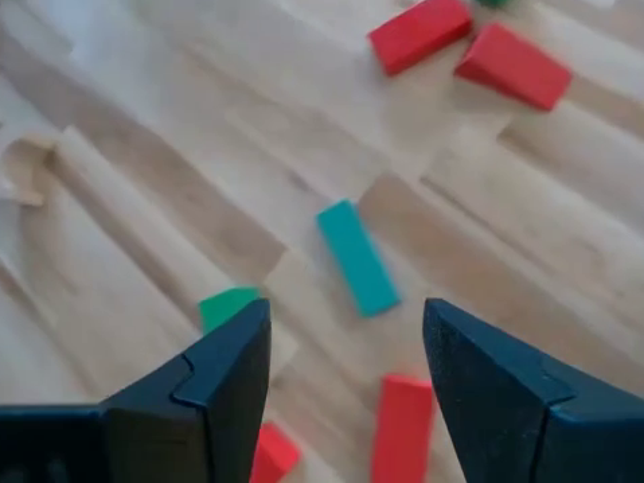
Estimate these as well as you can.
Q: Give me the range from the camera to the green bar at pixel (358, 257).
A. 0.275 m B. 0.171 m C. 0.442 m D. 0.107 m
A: A
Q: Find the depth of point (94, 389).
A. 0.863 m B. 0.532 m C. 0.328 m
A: C
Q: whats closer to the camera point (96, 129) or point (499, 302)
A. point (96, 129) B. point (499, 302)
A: B
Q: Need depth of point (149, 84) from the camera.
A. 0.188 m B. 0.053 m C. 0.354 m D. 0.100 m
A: C
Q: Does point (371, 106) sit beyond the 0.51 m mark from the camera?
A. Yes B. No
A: B
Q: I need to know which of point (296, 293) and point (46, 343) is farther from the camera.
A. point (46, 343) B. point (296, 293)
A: A
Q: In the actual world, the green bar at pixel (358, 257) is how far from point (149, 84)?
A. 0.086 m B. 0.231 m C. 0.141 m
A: B
